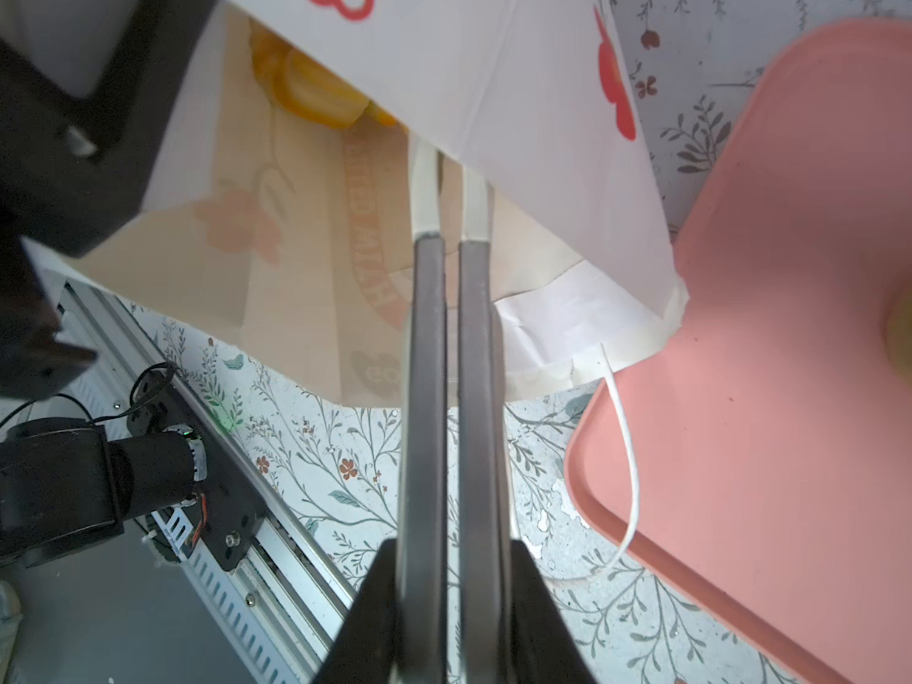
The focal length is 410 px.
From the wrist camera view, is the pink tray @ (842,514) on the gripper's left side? no
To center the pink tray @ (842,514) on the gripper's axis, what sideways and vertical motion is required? right 0.186 m; down 0.072 m
